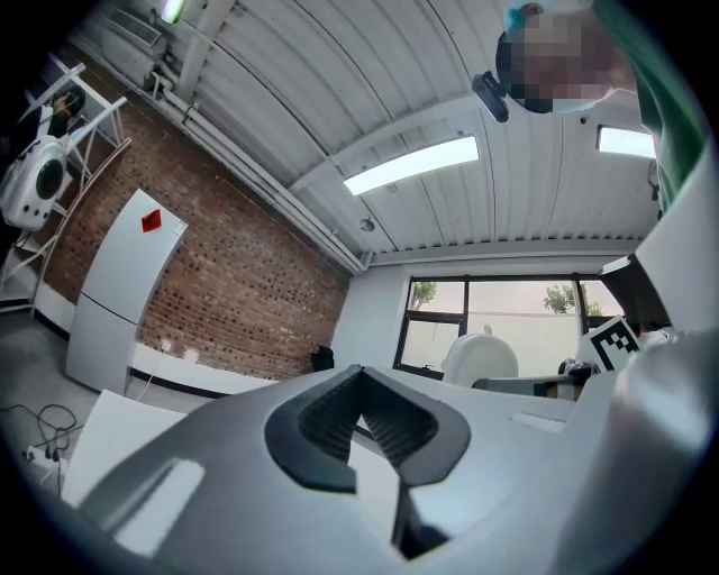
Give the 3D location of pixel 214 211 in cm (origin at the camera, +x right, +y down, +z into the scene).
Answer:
(-161.7, -82.9, 147.6)

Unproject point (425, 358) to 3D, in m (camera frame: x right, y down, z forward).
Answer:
(0.979, 1.068, 2.217)

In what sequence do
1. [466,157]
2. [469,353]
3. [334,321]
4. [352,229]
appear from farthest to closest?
[334,321] > [352,229] > [466,157] > [469,353]

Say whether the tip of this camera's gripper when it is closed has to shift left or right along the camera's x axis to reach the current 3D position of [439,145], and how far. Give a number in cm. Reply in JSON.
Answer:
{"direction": "right", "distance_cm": 58.3}

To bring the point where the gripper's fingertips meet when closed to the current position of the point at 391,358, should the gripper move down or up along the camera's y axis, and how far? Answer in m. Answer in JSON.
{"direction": "down", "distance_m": 1.017}

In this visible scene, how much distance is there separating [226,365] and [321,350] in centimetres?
131.6

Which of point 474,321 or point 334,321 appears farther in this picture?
point 334,321

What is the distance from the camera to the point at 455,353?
0.173 m

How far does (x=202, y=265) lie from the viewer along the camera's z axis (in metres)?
1.431

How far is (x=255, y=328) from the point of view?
190.5cm

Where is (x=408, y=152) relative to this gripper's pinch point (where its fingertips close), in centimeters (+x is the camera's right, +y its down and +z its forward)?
(38.8, -108.2, 96.6)

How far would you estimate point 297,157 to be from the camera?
1.662 meters

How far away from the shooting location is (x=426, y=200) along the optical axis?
5.870ft

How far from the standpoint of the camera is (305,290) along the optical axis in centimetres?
251.1

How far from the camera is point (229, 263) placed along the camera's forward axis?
167.2 cm

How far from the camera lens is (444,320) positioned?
7.502 feet

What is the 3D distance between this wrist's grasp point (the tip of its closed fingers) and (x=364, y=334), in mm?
2646

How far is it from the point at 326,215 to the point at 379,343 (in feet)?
7.011

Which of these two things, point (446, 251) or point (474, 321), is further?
point (446, 251)

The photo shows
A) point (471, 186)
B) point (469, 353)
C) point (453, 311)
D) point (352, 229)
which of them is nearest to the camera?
point (469, 353)

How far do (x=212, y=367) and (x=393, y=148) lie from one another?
300.0cm

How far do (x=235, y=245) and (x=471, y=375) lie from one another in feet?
7.473

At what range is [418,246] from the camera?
259.7cm

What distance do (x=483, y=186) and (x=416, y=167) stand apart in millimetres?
870

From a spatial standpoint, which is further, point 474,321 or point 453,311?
point 453,311

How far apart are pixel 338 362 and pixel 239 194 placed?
282.9 centimetres

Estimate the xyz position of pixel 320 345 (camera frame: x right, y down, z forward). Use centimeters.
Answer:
(-58.3, 97.0, 257.8)
